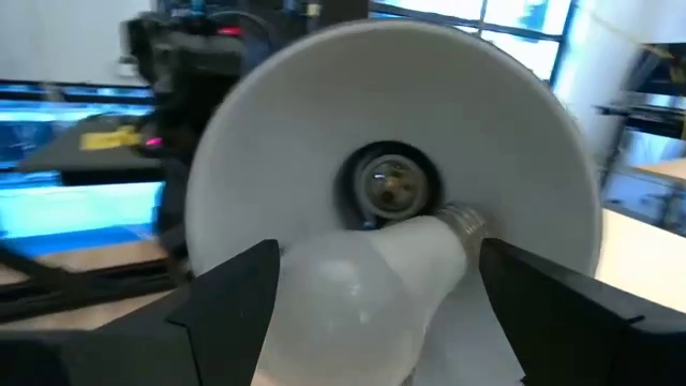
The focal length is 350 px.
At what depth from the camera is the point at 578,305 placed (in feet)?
0.22

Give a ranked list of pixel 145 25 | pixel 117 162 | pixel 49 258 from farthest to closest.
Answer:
1. pixel 117 162
2. pixel 49 258
3. pixel 145 25

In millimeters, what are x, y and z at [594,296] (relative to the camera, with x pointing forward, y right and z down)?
(66, 47, 20)

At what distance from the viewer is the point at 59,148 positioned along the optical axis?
0.82m

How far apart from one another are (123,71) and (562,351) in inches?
108.53

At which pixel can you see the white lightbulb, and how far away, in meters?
[354, 290], 0.109 meters

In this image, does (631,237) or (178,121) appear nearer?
(178,121)

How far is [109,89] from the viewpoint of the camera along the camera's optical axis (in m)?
2.25

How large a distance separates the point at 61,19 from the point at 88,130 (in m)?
1.70

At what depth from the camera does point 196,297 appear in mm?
67

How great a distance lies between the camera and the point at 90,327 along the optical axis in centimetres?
47.1

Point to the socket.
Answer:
(388, 186)

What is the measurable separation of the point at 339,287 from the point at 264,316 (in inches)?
1.02

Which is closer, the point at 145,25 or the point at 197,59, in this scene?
the point at 197,59

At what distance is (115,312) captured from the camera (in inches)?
19.65

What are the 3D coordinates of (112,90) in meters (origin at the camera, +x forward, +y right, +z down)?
(2.251, -1.561, -0.679)

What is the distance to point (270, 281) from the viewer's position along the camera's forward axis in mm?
97

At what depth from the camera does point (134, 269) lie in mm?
570

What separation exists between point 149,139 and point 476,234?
1.010 feet
